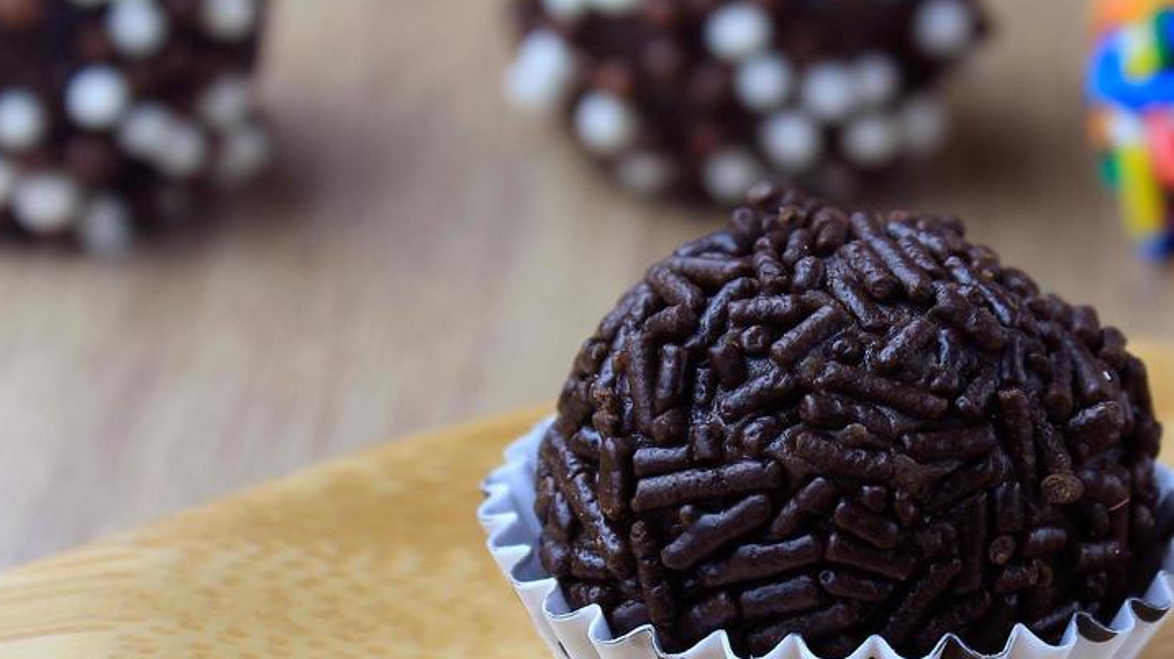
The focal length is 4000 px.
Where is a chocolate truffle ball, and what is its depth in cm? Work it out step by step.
Location: (850, 443)
Endpoints: (546, 433), (1153, 453)
Span in pixels = √((1153 - 546)² + (453 - 433)²) = 607 px
Actual span ≈ 3.2 cm
Depth = focal length × actual span / span in pixels = 4000 × 3.2 / 607 = 21.1 cm
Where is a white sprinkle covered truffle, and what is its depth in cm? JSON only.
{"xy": [18, 7], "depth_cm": 27.0}
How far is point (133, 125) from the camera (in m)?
0.28
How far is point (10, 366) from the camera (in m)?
0.27
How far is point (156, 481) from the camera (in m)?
0.26
